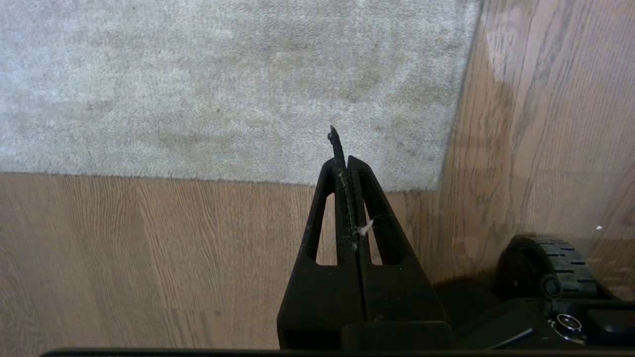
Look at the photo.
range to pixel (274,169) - 49.8 centimeters.
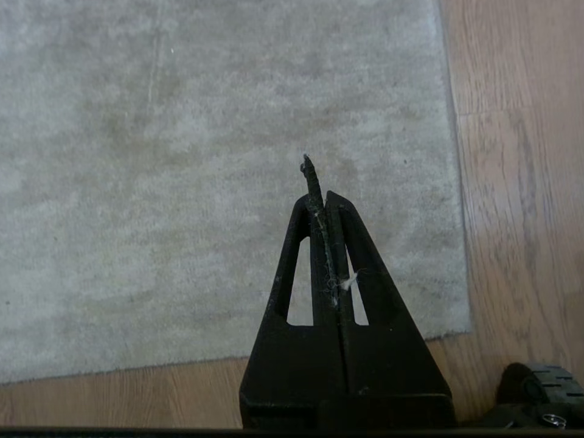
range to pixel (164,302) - 62.2 centimeters.
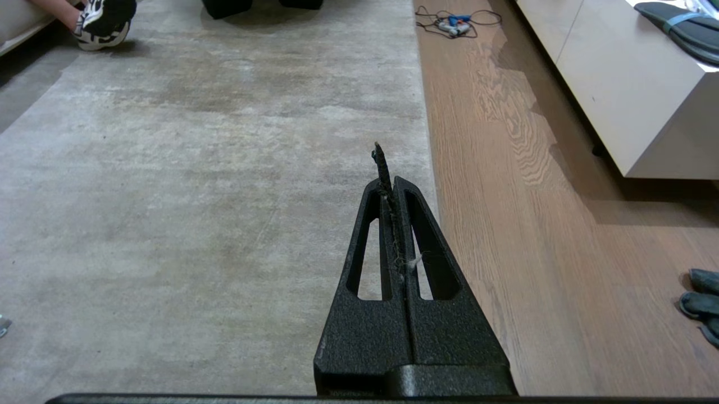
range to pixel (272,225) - 96.3 centimeters.
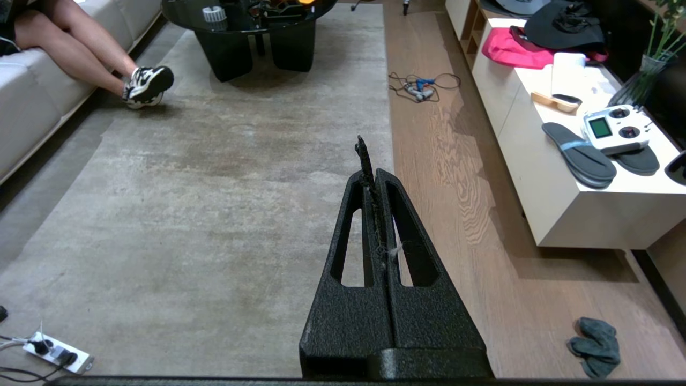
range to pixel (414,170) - 159.1 centimeters.
